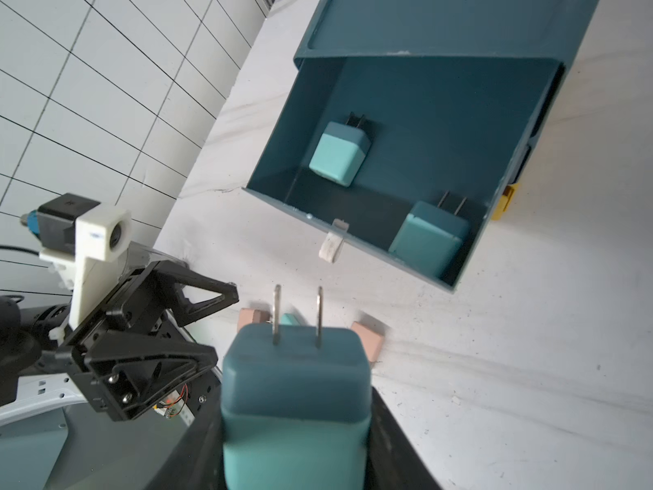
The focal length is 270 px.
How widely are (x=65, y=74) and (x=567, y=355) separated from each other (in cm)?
80.7

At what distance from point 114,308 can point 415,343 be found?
12.70 inches

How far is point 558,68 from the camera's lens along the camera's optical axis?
0.172m

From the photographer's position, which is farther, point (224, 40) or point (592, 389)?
point (224, 40)

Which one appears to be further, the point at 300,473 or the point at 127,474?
the point at 127,474

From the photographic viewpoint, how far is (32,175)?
17.33 inches

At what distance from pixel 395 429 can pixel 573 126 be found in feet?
1.366

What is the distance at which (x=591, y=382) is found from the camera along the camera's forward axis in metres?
0.292

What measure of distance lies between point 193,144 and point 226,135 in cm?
12.4

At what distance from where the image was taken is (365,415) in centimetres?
7.6

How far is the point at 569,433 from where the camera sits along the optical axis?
0.945ft

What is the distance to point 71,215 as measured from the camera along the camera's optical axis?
0.167 meters

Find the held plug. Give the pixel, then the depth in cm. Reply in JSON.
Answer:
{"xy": [297, 382], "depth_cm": 7.2}

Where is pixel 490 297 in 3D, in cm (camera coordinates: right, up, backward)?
(18.5, -5.6, -33.8)

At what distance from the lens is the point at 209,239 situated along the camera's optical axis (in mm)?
549

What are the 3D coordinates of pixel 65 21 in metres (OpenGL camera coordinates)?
(-0.439, 0.352, -0.412)

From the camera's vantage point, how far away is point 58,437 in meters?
0.572

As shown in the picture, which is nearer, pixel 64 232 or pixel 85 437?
pixel 64 232
